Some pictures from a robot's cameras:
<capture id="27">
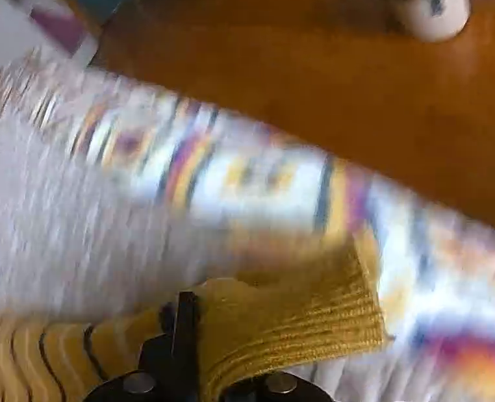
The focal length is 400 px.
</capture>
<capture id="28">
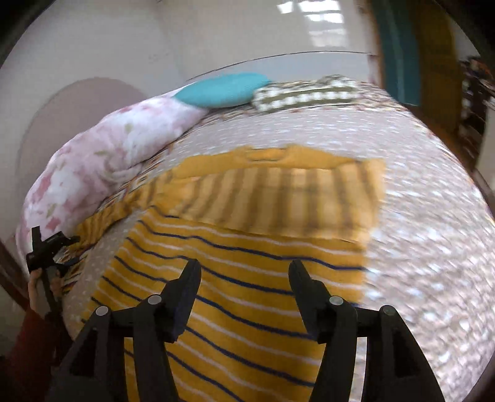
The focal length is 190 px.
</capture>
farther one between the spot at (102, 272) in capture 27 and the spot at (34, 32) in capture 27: the spot at (34, 32) in capture 27
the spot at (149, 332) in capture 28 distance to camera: 5.4 centimeters
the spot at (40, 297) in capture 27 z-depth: 27.3 centimeters
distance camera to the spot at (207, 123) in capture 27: 29.9 centimeters
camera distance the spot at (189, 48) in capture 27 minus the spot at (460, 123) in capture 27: 90.5 centimeters
